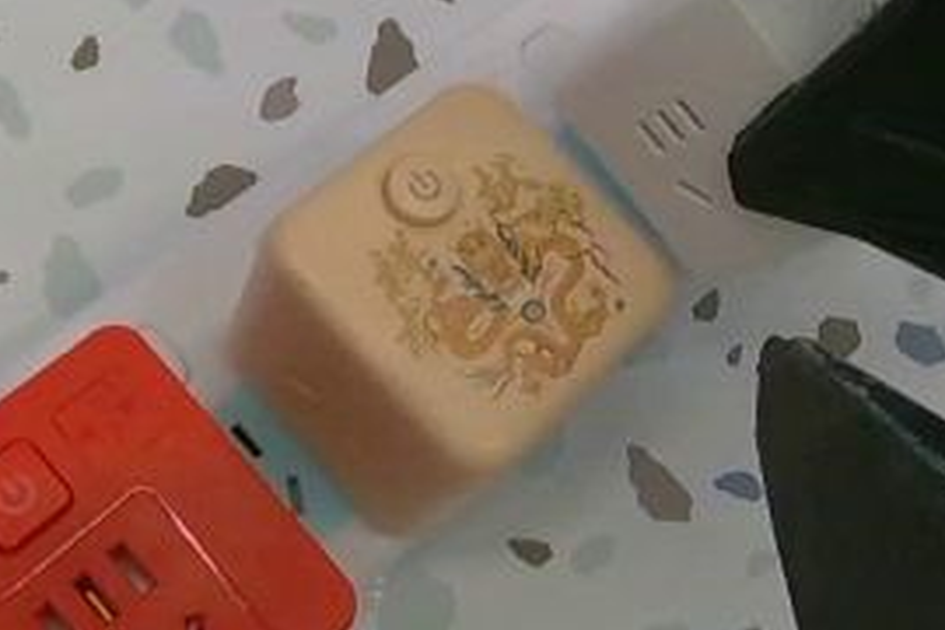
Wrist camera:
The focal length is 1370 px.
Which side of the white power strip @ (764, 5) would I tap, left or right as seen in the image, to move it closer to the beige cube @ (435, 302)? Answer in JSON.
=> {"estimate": "right"}
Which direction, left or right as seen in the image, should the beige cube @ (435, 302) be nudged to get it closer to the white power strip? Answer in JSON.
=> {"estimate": "right"}
